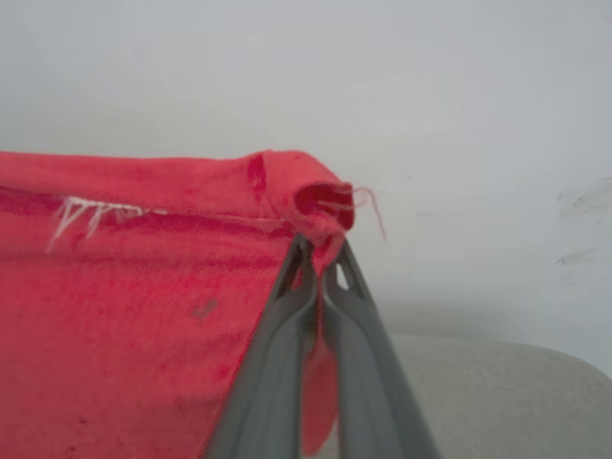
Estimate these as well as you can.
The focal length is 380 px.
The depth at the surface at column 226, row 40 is 36.0 centimeters.
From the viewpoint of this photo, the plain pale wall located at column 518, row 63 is 35.2 centimeters away.
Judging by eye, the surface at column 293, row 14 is 34.4 centimeters from the camera.
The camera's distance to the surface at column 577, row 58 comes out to 34.5 centimeters.
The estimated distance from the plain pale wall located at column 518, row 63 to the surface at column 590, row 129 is 11.3 centimeters.
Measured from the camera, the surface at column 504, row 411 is 33.4 centimeters away.
